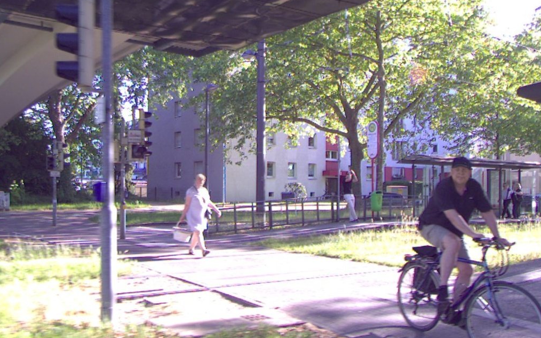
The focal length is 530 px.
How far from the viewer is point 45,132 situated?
41.6 m

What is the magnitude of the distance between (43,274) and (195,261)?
2.84 metres

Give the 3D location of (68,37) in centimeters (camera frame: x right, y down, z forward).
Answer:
(-195, -122, 490)

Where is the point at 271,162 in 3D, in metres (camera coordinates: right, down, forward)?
(0.01, -0.50, 46.78)

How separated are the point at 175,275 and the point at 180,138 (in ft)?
132

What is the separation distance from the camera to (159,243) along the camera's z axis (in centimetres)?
1241

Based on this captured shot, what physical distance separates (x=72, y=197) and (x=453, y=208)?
32.2m

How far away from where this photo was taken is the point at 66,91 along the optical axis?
35862 millimetres

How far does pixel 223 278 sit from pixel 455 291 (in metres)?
3.56

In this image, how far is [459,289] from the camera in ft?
17.0

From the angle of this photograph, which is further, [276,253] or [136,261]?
[276,253]

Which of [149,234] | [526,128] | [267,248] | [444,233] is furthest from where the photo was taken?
[526,128]

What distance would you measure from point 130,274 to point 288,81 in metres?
20.1

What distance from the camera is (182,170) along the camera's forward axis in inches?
1858

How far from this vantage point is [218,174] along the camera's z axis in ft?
142

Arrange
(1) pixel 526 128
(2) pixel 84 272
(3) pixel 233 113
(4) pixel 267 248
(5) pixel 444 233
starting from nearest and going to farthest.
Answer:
1. (5) pixel 444 233
2. (2) pixel 84 272
3. (4) pixel 267 248
4. (3) pixel 233 113
5. (1) pixel 526 128

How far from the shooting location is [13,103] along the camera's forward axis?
19.4 metres

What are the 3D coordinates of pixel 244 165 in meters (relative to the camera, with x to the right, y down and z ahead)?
(-2.25, -0.30, 44.37)

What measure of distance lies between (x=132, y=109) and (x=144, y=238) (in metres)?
3.50

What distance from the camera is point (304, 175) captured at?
49.3m

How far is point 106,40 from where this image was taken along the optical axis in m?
5.21

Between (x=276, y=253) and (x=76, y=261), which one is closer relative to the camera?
(x=76, y=261)

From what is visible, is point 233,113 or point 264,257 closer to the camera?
point 264,257
